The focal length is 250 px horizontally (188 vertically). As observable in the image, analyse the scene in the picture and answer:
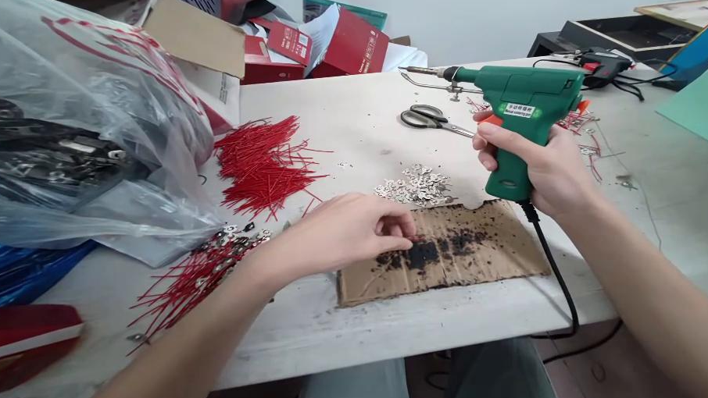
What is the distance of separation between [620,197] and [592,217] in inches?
6.76

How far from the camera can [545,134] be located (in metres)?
0.18

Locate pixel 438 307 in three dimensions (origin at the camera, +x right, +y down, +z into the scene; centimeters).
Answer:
(8.2, 13.5, 25.0)

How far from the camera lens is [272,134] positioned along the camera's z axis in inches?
16.27

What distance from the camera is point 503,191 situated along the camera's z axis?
8.59 inches

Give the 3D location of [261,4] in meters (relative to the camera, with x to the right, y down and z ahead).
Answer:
(-0.309, -0.852, 0.768)

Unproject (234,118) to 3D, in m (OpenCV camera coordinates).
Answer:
(-0.200, -0.183, 0.443)

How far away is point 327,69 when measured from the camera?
0.82m

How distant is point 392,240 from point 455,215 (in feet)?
0.32

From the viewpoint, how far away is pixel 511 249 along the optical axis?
0.25 meters

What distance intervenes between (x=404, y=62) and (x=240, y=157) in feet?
3.03

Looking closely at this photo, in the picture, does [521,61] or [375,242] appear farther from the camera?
[521,61]

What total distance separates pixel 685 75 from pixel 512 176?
1.774 ft

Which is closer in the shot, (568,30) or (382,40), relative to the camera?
(568,30)

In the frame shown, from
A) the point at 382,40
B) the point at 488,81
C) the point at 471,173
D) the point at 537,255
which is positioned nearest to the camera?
the point at 488,81

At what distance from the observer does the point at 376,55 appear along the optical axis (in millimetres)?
870

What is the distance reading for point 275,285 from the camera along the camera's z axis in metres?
0.20

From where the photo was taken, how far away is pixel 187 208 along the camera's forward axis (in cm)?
29.2

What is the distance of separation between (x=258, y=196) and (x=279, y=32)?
85.1 centimetres

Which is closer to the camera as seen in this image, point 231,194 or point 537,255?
point 537,255

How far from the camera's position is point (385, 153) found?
0.36 metres

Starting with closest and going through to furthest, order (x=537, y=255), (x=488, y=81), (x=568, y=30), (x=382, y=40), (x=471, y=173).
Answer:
1. (x=488, y=81)
2. (x=537, y=255)
3. (x=471, y=173)
4. (x=568, y=30)
5. (x=382, y=40)

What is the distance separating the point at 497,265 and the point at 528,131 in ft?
0.58
